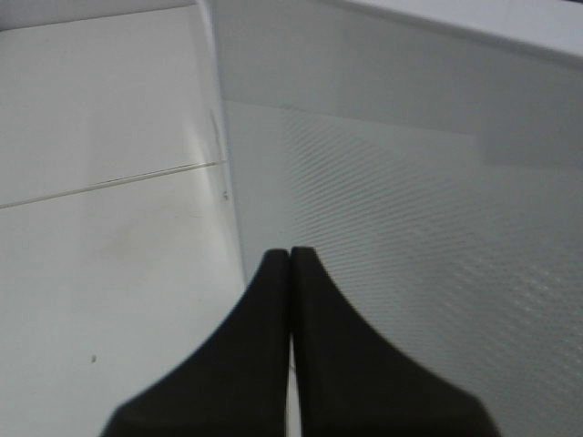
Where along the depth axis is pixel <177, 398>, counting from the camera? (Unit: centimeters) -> 6 centimeters
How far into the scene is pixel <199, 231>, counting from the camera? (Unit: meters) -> 0.44 meters
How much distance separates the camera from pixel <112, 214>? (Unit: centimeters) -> 48 centimeters
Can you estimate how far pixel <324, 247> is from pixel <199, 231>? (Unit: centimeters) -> 25 centimeters
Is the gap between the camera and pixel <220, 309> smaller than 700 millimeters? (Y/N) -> Y
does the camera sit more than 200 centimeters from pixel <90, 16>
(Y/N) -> N
